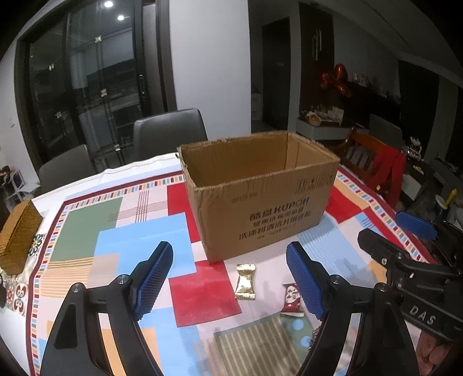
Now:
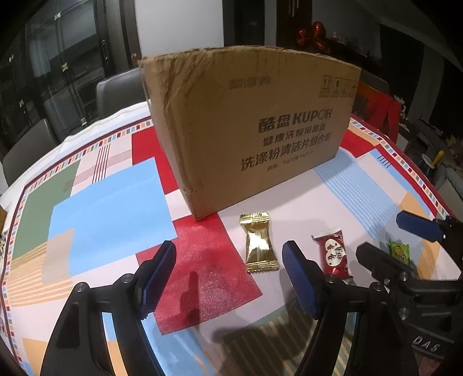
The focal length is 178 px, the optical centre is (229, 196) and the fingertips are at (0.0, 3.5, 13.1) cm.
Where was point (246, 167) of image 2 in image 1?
[242, 238]
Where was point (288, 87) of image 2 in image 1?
[269, 195]
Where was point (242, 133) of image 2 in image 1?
[239, 222]
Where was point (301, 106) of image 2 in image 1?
[280, 202]
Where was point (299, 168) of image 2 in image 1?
[284, 235]
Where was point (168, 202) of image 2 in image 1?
[193, 249]
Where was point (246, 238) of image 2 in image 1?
[238, 278]
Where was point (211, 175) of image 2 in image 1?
[221, 242]
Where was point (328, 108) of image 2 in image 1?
[305, 197]
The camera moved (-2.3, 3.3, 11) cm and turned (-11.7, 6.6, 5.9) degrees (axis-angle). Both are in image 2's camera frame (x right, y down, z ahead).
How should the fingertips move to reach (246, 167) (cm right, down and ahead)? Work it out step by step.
Match in image 1: (242, 238)
Lens distortion: too large to triangulate
Depth by eye ≈ 15.7 cm
Right of the camera = (x − centre x) × depth / focal length = (246 − 229) × 15.7 / 178 = 1.5 cm
Down from the camera = (y − centre y) × depth / focal length = (167 − 196) × 15.7 / 178 = -2.6 cm
Offset = (right, down, depth) − fingertips = (1.5, -2.6, 15.7) − (0.0, 3.5, 13.1) = (1.5, -6.1, 2.6) cm
Would the fingertips close on that exact spot? no
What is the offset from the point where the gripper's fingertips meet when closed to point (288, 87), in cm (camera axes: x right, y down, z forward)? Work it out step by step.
Match in image 1: (269, 195)
Lens distortion: too large to triangulate
Depth by eye ≈ 11.3 cm
Right of the camera ≈ 4.5 cm
Down from the camera ≈ -8.4 cm
Offset = (right, down, depth) − fingertips = (4.5, -8.4, 11.3) − (0.0, 3.5, 13.1) = (4.5, -11.9, -1.8) cm
Would the fingertips close on that exact spot? no
